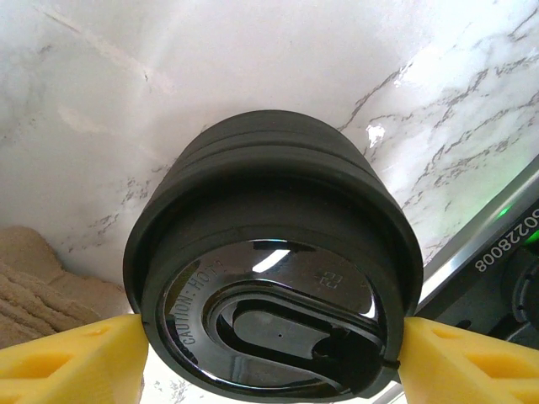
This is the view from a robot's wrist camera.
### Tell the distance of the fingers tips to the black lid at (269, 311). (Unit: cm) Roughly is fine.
1 cm

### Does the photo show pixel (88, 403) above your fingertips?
no

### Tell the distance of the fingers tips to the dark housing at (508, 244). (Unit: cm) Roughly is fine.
12 cm

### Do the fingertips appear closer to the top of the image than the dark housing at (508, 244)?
no

